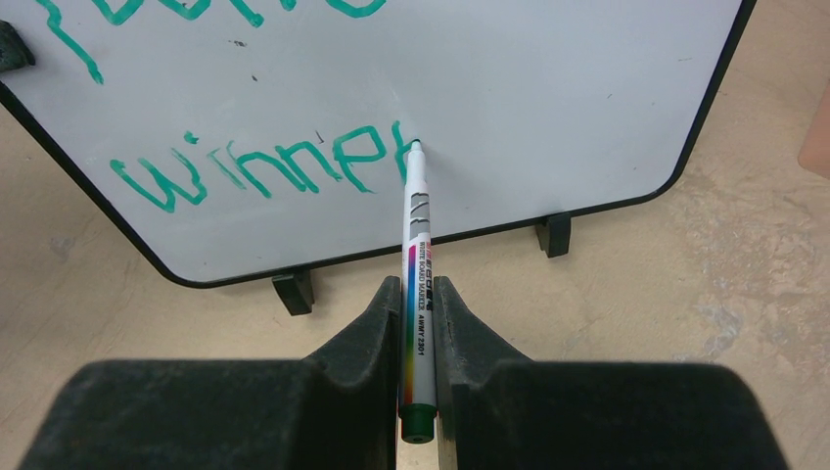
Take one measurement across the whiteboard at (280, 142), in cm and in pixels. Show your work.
True size ≈ 29.2 cm
Opposite edges: (42, 142), (686, 142)
Size in pixels = 686 - 42 = 644 px
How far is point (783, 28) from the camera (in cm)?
29.4
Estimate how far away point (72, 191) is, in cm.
27.9
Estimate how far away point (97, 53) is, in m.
0.146
